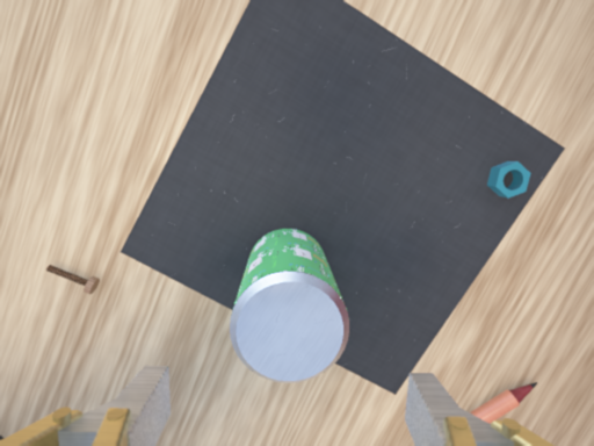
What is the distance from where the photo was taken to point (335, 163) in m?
0.304

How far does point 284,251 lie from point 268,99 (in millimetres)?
130

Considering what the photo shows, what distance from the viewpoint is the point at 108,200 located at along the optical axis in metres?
0.303

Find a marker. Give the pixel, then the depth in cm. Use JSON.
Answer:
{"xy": [502, 403], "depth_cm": 33.8}

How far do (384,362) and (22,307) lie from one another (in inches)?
12.70

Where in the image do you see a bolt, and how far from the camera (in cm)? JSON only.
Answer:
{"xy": [77, 279], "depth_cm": 30.5}

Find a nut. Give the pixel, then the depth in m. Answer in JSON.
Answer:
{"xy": [516, 182], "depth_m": 0.306}

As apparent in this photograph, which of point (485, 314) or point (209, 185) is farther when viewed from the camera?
point (485, 314)

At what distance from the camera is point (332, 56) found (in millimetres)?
288

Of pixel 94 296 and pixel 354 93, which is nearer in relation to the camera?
pixel 354 93

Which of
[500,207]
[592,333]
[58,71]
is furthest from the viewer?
[592,333]

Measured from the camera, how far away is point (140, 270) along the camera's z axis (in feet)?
1.033

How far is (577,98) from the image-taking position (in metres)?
0.302

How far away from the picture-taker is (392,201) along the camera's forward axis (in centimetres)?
31.2

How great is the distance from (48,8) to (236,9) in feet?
0.457

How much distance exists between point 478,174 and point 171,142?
0.838 feet

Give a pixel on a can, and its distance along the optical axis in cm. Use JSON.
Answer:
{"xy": [288, 310], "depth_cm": 19.6}

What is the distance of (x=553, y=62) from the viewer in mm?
296

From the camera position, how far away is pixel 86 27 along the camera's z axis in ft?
0.913

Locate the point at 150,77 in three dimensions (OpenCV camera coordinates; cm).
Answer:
(-11.4, -11.3, 28.6)

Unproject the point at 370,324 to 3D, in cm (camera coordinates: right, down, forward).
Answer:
(6.6, 9.1, 33.2)
